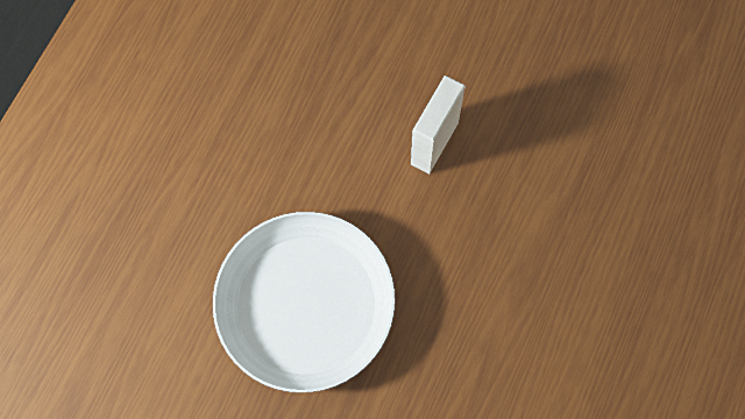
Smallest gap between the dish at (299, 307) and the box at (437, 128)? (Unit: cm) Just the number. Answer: 5.2
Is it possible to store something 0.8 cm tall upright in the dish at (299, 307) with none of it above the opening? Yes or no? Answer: yes
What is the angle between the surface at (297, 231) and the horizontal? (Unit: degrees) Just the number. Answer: 42
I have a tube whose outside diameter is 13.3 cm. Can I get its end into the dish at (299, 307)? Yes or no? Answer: no
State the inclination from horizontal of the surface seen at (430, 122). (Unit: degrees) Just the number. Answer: 0
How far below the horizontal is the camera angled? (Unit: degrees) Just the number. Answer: 74
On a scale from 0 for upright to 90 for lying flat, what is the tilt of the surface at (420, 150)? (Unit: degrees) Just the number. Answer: 0
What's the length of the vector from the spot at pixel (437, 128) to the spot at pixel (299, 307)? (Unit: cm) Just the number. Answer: 12.2
